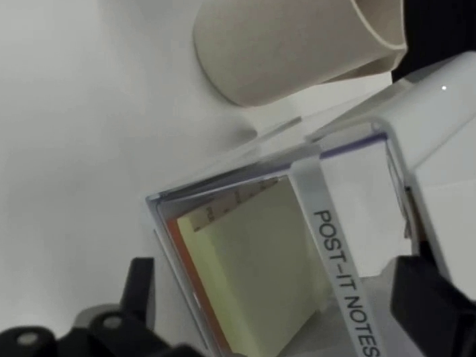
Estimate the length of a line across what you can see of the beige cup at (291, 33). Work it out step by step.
Physical size: about 11.9 cm
Endpoints: (193, 37), (403, 30)
Size in the image = sqrt((403 - 193)^2 + (37 - 30)^2) = 210 px
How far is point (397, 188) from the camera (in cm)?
16.2
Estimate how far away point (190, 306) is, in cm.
25.0
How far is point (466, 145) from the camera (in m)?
0.190
